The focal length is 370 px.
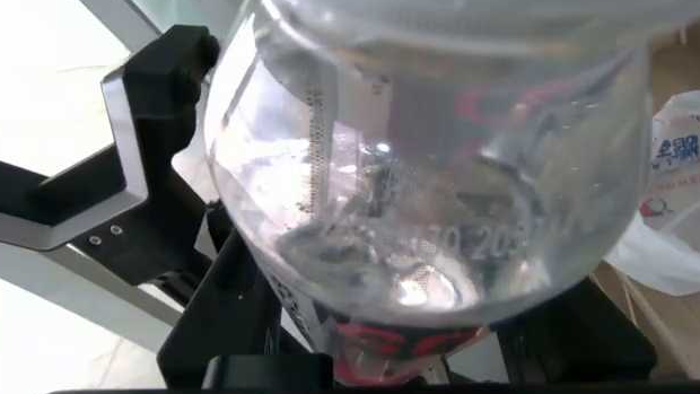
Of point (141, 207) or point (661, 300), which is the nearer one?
point (141, 207)

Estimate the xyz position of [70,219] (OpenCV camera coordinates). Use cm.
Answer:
(-21.1, 1.7, 27.4)

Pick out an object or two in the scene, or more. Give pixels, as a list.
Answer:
- clear bottle (423, 163)

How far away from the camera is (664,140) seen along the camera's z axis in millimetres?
555

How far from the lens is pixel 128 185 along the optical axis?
0.831 feet

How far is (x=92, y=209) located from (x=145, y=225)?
40 mm

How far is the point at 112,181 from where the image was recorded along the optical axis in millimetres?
266

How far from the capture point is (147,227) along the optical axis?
10.92 inches

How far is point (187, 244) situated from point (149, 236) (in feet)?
0.104

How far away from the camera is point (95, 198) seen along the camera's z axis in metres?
0.271

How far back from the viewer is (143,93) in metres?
0.198

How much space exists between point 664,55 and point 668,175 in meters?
0.326

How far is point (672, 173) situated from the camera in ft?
1.813

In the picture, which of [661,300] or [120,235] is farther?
[661,300]

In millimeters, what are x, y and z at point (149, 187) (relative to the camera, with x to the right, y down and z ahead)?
(-140, -6, 255)

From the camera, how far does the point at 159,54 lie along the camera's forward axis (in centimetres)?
20.9

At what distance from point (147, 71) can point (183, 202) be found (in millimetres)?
129
